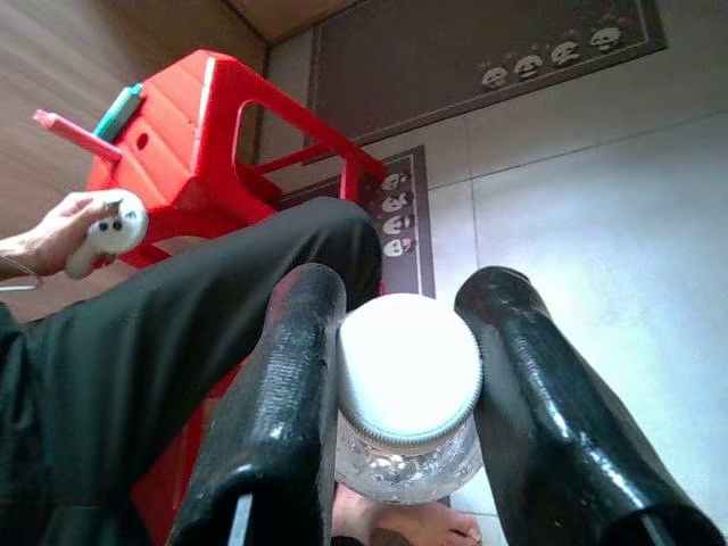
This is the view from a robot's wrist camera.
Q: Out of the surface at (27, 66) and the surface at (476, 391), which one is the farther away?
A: the surface at (27, 66)
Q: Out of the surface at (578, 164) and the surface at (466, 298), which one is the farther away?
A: the surface at (578, 164)
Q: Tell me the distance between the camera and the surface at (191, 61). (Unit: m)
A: ~0.710 m
